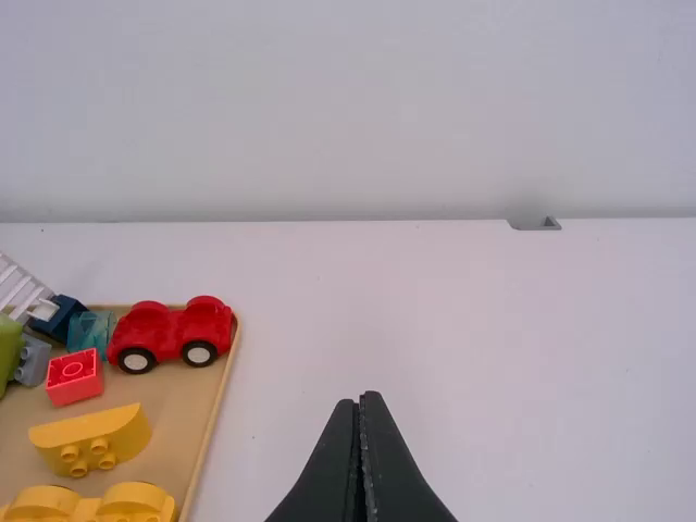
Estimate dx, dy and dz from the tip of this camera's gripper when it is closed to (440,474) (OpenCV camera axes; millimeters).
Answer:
(54, 102, 180)

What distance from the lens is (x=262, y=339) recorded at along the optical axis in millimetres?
378

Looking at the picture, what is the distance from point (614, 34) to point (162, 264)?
1.884ft

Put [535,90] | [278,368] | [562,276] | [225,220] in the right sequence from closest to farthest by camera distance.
[278,368], [562,276], [535,90], [225,220]

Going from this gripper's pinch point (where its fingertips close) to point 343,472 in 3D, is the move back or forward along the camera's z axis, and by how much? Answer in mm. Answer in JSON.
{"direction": "back", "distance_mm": 33}

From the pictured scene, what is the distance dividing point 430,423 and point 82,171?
0.536m

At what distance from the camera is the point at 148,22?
462mm

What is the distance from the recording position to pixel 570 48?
0.484 meters

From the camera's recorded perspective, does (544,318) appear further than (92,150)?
No

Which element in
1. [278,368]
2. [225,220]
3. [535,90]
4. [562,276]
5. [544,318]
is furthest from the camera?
[225,220]

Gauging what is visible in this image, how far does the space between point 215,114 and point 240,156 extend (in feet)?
0.187

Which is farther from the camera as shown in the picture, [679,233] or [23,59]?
[679,233]

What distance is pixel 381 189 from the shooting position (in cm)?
57.5

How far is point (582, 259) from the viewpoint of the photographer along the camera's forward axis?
491 millimetres

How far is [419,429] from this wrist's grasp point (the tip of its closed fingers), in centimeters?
22.9

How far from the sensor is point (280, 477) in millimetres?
272

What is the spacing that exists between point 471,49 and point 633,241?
1.014 ft

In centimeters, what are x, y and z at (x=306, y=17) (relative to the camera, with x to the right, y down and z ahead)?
(-5.7, -27.2, 46.4)

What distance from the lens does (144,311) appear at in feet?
1.181

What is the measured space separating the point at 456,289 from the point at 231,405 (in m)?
0.245

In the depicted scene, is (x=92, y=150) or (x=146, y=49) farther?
(x=92, y=150)

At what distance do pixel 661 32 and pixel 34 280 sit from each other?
69.0cm

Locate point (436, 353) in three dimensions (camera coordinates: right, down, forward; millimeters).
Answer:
(68, 76, 365)

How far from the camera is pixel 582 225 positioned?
0.560 metres

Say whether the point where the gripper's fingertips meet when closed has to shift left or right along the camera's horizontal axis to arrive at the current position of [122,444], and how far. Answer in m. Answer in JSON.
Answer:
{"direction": "left", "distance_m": 0.152}

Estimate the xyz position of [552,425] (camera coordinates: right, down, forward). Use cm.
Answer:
(14.2, 11.7, 30.6)

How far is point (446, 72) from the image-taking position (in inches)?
19.55
